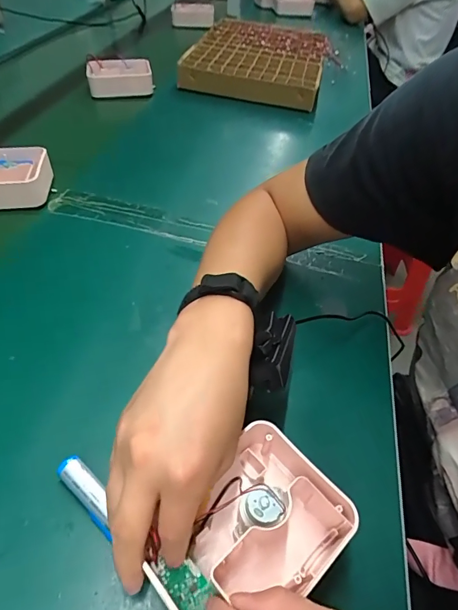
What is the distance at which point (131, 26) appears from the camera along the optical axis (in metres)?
1.204

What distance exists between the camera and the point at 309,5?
1343mm

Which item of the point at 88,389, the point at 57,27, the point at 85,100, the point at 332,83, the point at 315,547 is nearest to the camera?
the point at 315,547

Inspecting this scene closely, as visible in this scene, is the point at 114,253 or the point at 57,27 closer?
the point at 114,253

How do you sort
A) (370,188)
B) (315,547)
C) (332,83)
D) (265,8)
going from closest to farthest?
(315,547)
(370,188)
(332,83)
(265,8)

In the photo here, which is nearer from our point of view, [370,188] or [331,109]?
[370,188]

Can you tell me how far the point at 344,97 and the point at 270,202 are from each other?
74.0 cm

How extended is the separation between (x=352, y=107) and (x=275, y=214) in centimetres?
80.7

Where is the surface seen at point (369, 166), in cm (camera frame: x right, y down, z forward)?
(11.4, -11.3, 32.5)

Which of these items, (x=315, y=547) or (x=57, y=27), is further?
(x=57, y=27)

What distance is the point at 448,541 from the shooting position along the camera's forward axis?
362 millimetres

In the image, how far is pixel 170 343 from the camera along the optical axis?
27.4cm

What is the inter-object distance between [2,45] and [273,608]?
1.334 metres

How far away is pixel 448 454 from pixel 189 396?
0.736ft

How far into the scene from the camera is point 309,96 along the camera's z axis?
80.3 cm

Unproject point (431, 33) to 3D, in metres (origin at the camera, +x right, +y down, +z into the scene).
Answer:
(0.662, -0.886, 1.308)

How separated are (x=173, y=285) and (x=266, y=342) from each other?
0.184m

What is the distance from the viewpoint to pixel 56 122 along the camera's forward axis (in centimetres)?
81.9

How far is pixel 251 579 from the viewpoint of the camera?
0.896 ft

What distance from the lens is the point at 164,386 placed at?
0.246m

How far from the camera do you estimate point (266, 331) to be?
0.304 meters

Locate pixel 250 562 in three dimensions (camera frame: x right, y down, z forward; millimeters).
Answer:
(15, 180, 279)

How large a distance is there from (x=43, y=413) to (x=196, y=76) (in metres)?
0.729
